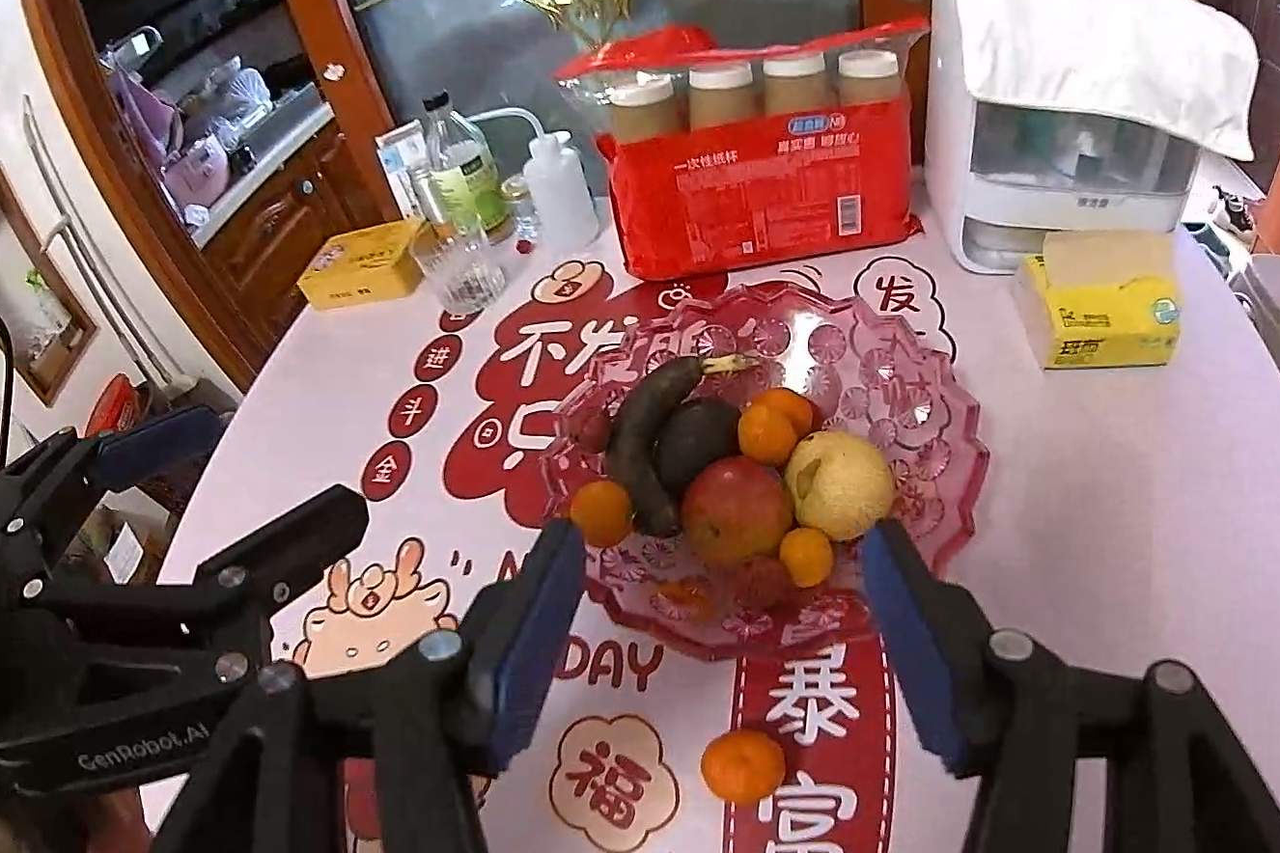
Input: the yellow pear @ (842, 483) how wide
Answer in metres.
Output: Roughly 0.068 m
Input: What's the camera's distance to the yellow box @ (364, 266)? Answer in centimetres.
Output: Roughly 59.9 cm
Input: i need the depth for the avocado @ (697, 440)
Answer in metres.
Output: Roughly 0.373 m
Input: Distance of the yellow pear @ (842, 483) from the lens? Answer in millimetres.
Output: Roughly 326 mm
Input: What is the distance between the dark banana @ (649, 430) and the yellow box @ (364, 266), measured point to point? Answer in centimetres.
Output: Roughly 46.8 cm
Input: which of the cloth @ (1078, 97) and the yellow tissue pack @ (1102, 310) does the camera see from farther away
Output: The yellow tissue pack
